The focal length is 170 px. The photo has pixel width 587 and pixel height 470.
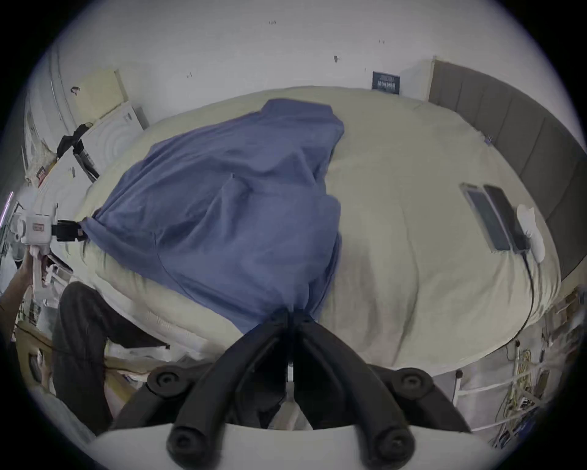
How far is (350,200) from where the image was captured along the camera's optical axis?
0.709 ft

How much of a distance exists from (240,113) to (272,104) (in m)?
0.180

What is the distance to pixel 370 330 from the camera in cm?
14.0

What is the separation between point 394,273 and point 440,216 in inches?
4.83

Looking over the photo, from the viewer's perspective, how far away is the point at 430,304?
138 millimetres

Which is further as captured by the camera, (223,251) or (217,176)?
(217,176)

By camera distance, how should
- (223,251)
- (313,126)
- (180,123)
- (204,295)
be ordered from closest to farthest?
(204,295), (223,251), (313,126), (180,123)

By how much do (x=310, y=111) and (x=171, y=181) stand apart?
35.8cm

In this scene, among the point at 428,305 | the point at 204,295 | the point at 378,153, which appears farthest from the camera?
the point at 378,153

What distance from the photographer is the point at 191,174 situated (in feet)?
0.934

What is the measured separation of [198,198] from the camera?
0.825 ft

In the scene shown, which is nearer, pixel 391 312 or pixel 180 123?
pixel 391 312

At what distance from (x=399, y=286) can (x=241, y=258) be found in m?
0.177

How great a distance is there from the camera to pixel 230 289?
17.7 centimetres

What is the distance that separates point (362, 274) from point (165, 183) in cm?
38.0

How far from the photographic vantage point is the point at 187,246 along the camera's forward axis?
0.701ft

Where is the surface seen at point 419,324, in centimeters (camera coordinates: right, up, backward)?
(12.9, -9.1, -13.2)

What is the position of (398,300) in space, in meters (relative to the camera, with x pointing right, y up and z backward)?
(0.107, -0.066, -0.148)

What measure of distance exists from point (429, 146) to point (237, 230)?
0.420 meters

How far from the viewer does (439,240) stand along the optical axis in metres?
0.171

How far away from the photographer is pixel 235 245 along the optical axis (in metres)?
0.203

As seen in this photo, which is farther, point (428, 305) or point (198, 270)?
point (198, 270)

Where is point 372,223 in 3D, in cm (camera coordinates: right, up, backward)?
(9.5, 1.4, -19.6)
